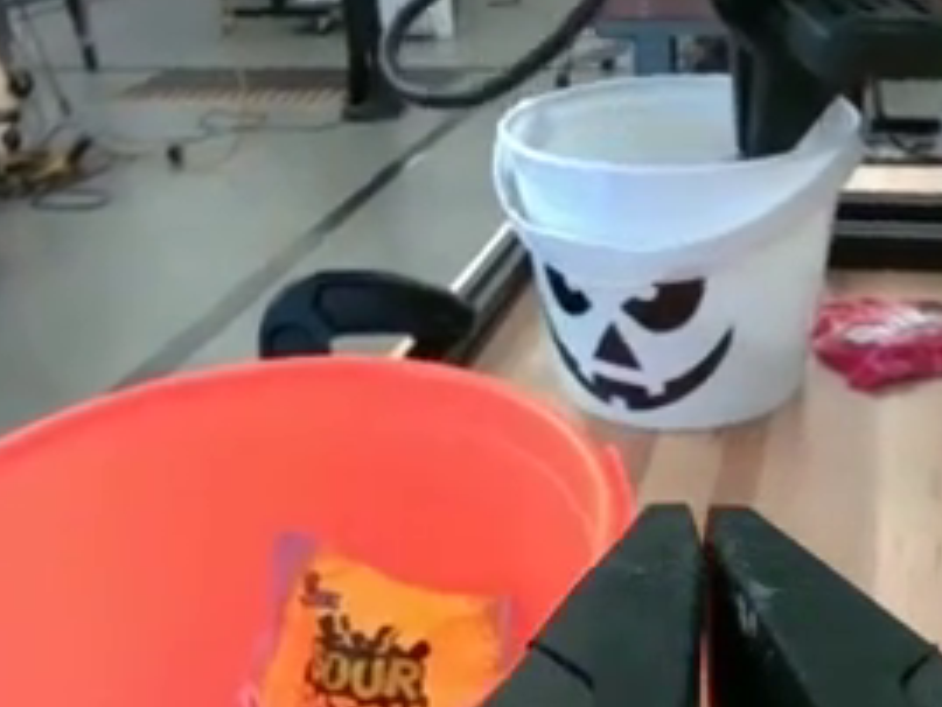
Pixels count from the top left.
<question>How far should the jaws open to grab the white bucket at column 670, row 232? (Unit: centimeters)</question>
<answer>11.6 centimeters</answer>
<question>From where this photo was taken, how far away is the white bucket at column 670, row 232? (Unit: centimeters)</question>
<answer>41.6 centimeters</answer>
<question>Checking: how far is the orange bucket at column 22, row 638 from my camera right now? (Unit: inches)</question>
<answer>9.6 inches</answer>
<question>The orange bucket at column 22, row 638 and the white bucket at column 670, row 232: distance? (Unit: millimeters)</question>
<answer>253 millimeters</answer>
